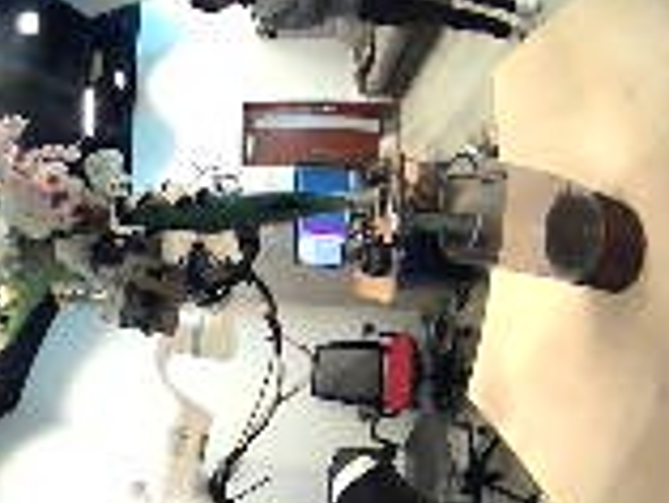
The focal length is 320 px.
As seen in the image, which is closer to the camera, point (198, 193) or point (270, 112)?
point (198, 193)

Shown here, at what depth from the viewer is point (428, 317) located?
9.030ft

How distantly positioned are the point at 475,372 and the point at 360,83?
3.631m

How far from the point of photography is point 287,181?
406.9 centimetres

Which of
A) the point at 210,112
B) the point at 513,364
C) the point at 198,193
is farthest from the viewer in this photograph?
the point at 210,112

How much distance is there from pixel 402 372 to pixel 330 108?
3.400 metres

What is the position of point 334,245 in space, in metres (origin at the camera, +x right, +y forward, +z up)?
(0.002, 2.207, 0.044)

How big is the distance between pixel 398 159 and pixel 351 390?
5.180 ft

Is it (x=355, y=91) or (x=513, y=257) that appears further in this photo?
(x=355, y=91)

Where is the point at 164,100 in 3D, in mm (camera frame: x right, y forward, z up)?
(-2126, 3940, 2208)

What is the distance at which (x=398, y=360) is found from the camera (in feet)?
6.646

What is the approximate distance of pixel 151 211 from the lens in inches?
11.72

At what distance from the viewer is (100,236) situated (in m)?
0.273

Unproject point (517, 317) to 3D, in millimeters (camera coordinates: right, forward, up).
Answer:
(361, 604, -105)

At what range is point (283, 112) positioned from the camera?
162.45 inches

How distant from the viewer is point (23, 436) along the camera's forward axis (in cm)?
127.8

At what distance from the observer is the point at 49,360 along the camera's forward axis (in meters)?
1.894

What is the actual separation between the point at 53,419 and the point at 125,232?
252.2 centimetres

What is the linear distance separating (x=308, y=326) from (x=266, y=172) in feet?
7.381

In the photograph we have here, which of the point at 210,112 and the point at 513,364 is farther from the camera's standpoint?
the point at 210,112

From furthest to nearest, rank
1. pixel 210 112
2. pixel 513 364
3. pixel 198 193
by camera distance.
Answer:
pixel 210 112, pixel 513 364, pixel 198 193

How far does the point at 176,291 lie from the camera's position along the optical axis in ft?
0.906

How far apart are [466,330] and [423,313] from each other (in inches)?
26.28
